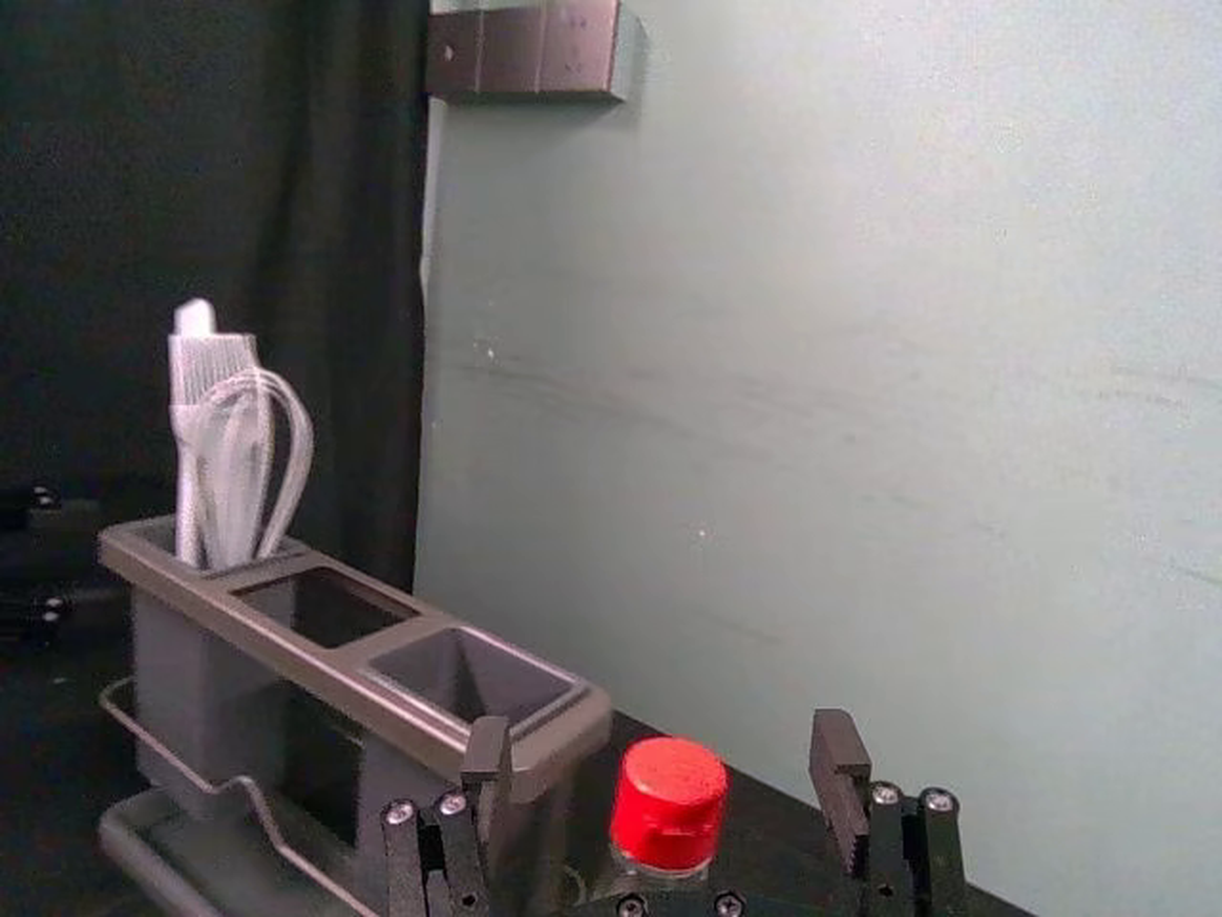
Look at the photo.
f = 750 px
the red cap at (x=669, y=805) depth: 19.8 centimeters
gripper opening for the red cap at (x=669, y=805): 3.0 centimeters
